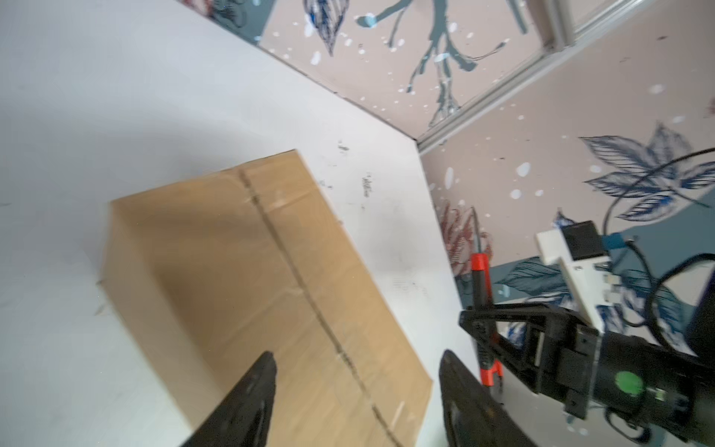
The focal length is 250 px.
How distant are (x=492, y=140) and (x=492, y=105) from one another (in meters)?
0.097

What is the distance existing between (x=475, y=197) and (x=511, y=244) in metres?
0.154

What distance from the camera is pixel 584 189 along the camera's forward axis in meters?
0.548

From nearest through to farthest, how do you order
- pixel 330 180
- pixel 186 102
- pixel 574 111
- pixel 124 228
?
pixel 124 228 → pixel 186 102 → pixel 330 180 → pixel 574 111

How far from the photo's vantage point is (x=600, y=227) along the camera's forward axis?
523mm

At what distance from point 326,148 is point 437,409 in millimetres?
504

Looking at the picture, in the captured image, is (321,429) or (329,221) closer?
(321,429)

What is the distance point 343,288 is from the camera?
0.197 meters

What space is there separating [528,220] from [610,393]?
1.637ft

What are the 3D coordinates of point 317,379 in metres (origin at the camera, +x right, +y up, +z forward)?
(-0.024, -0.095, 0.158)

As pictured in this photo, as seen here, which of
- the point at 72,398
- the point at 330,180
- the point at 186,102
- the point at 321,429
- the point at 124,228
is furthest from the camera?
the point at 330,180

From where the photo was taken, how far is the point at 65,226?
220mm

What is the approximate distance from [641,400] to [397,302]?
0.329 metres

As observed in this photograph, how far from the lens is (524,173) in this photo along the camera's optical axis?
640 mm

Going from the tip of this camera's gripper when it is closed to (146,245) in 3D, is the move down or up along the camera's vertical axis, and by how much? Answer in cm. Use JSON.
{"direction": "up", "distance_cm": 3.8}

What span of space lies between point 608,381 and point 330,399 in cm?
21.6

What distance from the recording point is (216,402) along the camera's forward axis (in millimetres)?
125

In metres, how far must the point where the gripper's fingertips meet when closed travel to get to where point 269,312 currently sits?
0.077

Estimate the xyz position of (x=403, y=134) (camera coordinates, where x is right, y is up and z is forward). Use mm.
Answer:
(156, 257, 827)

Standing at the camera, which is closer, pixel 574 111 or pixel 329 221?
pixel 329 221

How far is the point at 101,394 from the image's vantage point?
201 millimetres

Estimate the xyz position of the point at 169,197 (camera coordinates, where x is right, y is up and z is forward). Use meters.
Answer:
(-0.101, 0.010, 0.136)

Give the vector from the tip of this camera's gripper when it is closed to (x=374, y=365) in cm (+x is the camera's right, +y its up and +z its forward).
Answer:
(1.4, -5.4, 9.7)

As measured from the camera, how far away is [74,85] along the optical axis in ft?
0.847

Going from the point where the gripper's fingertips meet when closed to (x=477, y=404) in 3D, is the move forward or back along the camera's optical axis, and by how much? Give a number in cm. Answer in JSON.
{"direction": "back", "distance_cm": 2.7}

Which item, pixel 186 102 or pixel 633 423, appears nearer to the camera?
pixel 633 423

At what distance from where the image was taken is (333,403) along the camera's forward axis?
15.9cm
